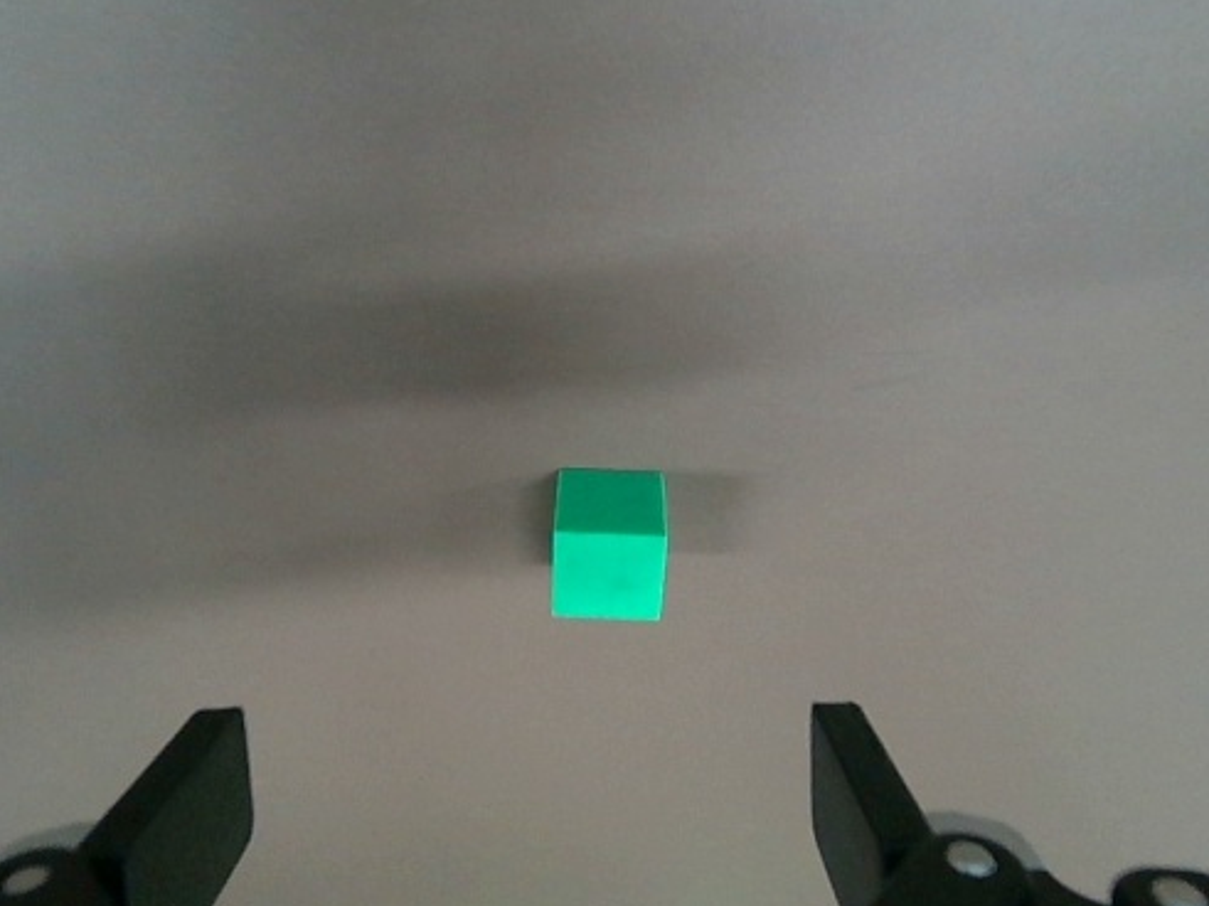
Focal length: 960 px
**Question:** I'm about to grab the green cube at (614, 535). How wide is it, in mm? Tell me briefly.
**Answer:** Just about 36 mm.

**Question:** How far is the green cube at (614, 535) from me, looking through this camera, in mm? Tell me briefly.
**Answer:** Depth: 299 mm.

